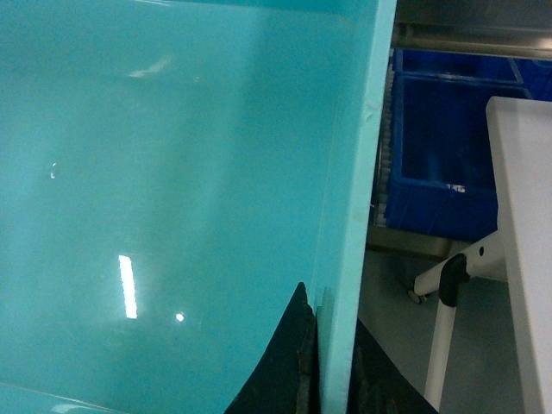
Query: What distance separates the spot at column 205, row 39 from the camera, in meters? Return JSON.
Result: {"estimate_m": 0.187}
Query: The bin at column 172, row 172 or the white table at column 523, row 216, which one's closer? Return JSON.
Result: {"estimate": "bin"}
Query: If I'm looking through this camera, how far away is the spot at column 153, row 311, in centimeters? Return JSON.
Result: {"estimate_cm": 16.6}
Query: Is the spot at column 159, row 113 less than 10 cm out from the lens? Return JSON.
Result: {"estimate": false}
